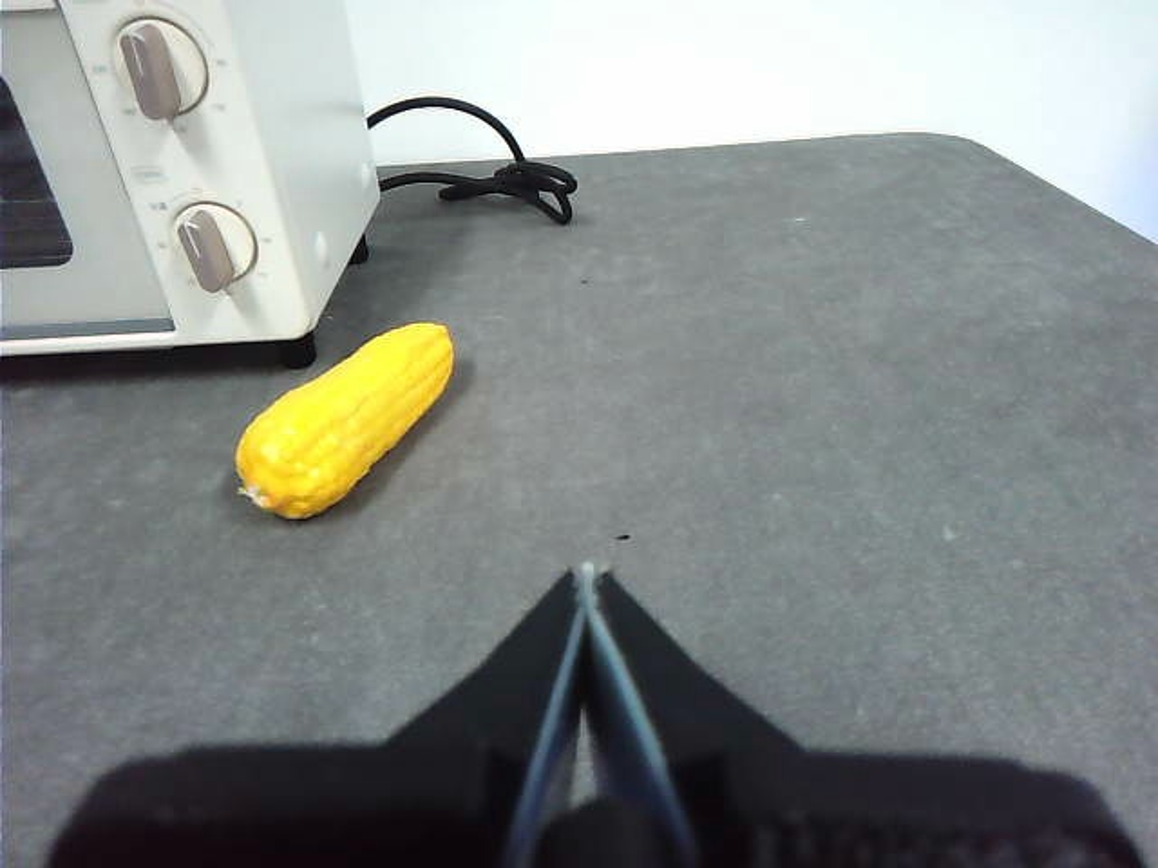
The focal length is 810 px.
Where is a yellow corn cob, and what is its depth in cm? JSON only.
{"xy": [315, 442], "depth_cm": 31.3}
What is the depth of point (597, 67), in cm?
71.5
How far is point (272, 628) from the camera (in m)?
0.282
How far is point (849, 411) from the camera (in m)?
0.381
